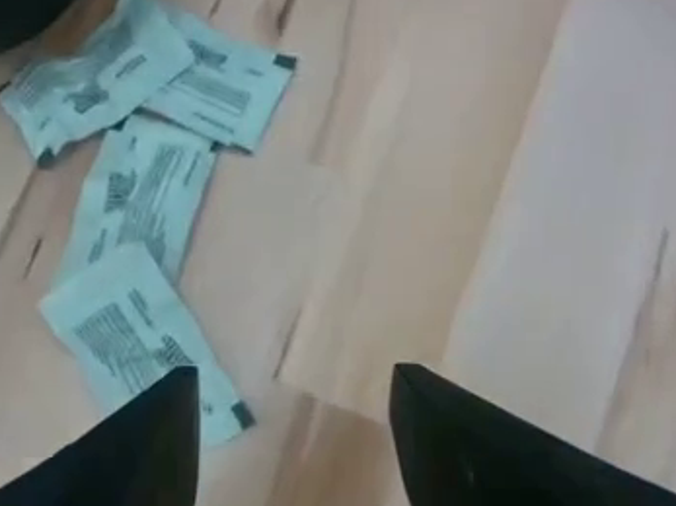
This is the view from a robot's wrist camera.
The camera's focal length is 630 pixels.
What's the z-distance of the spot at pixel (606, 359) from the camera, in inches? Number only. 6.9
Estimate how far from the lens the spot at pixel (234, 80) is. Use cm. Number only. 18.9
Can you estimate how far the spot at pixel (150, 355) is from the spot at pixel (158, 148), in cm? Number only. 6.1
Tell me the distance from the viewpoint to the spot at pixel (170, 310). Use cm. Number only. 16.8
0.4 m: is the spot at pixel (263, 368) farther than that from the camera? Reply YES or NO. NO
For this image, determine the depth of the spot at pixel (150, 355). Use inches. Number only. 6.5
